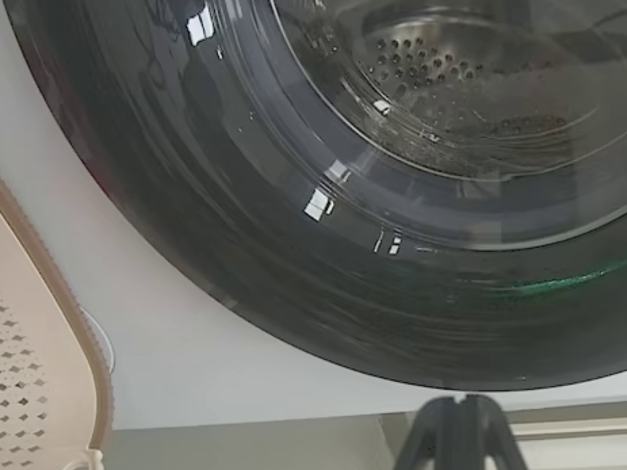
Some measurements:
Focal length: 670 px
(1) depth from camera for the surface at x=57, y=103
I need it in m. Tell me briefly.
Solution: Around 0.411 meters.
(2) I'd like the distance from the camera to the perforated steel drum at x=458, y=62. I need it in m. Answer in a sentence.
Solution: It's about 0.411 meters away.
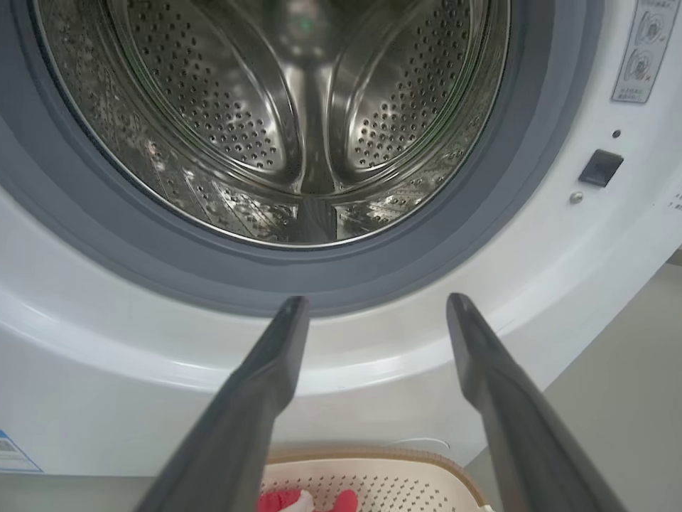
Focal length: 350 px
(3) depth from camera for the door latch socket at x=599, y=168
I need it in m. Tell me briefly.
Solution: Around 0.195 meters.
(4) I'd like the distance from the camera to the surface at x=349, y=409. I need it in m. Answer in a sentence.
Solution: It's about 0.331 meters away.
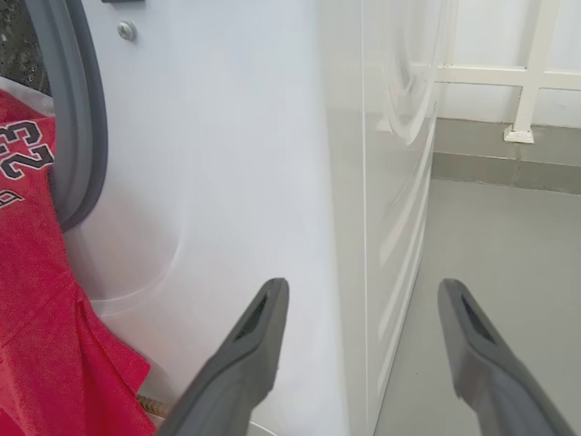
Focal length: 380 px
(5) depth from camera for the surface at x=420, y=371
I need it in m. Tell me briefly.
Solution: Around 0.472 meters.
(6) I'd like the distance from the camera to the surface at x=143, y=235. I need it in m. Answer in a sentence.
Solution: It's about 0.255 meters away.
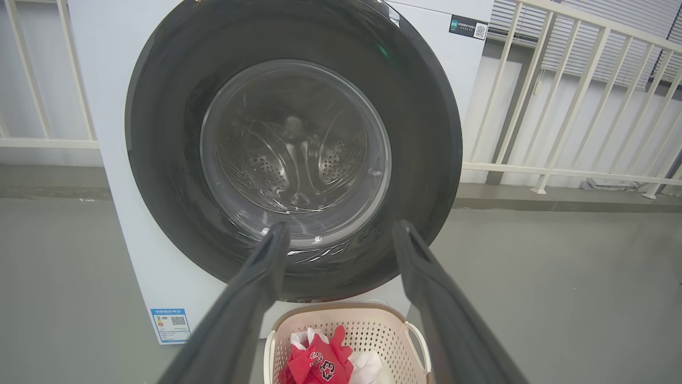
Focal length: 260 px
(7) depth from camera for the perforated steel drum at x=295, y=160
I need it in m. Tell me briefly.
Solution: Around 0.470 meters.
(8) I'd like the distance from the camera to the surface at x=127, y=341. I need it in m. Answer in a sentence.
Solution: It's about 0.569 meters away.
